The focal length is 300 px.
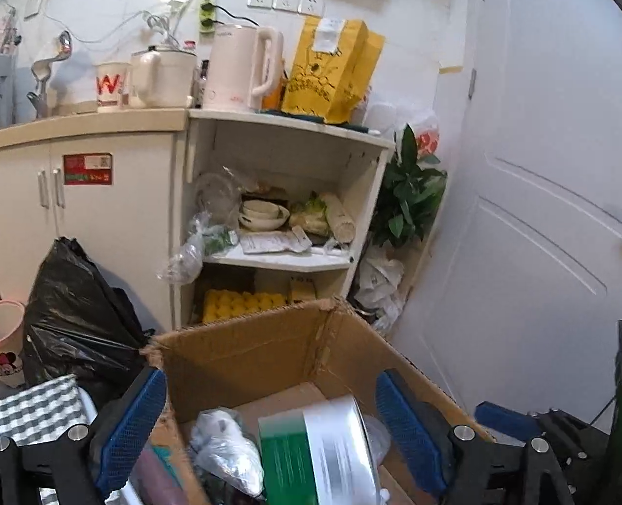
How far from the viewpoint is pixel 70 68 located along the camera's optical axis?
696 millimetres

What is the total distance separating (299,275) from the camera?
124.5 centimetres

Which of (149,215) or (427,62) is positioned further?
(427,62)

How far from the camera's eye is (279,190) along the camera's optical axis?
104.4cm

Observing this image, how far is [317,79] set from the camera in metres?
0.701

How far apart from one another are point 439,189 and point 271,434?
0.896 metres

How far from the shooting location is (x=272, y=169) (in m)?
1.040

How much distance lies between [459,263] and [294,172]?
2.092 feet

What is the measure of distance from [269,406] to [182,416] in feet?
0.380

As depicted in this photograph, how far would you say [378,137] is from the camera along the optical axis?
2.399 feet

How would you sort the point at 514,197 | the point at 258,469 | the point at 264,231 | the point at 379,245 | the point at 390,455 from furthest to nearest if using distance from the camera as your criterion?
the point at 379,245
the point at 264,231
the point at 514,197
the point at 390,455
the point at 258,469

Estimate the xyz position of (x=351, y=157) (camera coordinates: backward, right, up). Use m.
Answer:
(-0.956, 0.137, 0.312)

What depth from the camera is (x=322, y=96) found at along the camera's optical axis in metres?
0.700

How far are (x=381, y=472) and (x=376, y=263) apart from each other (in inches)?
31.41

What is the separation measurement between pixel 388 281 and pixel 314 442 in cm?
90.5

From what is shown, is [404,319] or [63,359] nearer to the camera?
[63,359]

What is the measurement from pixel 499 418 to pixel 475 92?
99.6 cm

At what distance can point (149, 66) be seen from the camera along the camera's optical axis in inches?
19.39

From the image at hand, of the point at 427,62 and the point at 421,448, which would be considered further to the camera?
the point at 427,62

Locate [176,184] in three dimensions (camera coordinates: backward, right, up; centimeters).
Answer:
(-62.8, -29.9, 16.3)

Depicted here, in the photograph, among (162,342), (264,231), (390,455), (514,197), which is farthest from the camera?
(264,231)

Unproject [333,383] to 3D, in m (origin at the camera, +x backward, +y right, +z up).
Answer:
(-0.375, 0.034, -0.172)

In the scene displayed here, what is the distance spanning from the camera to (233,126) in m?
0.947
